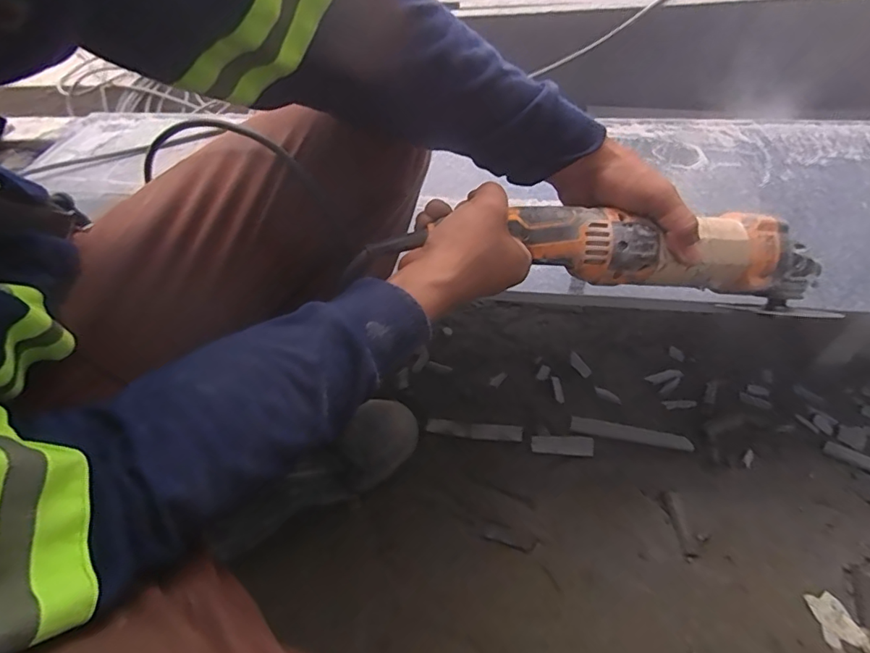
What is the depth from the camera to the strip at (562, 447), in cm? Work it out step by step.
Edges: (530, 443), (594, 447)
True size across the line of sight ≈ 8.1 cm
Size in the image = sqrt((594 - 530)^2 + (447 - 443)^2) = 64 px
Focal length ≈ 500 px
Depth = focal length * true size / size in the image = 500 * 8.1 / 64 = 63.3 cm
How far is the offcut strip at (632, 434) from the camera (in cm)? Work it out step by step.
Edges: (570, 423), (693, 446)
True size across the line of sight ≈ 16.2 cm
Size in the image = sqrt((693 - 570)^2 + (446 - 423)^2) = 125 px
Depth = focal length * true size / size in the image = 500 * 16.2 / 125 = 64.8 cm
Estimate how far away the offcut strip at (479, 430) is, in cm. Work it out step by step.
Edges: (425, 426), (523, 434)
True size across the line of sight ≈ 13.0 cm
Size in the image = sqrt((523 - 425)^2 + (434 - 426)^2) = 98 px
Depth = focal length * true size / size in the image = 500 * 13.0 / 98 = 66.3 cm
